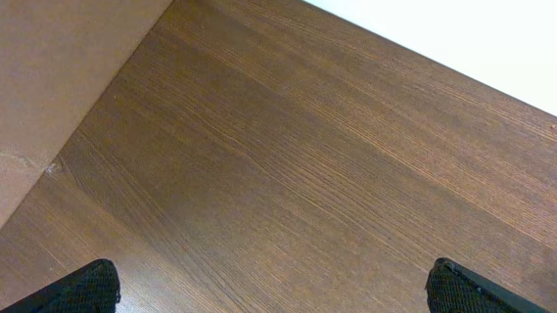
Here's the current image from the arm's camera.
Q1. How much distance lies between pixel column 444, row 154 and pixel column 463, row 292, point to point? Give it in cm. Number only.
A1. 36.7

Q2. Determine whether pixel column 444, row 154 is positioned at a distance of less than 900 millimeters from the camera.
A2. Yes

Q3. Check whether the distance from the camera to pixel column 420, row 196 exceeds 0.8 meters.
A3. No

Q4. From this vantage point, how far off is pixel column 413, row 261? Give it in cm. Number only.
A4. 37.7

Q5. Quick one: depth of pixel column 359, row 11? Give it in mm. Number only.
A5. 447

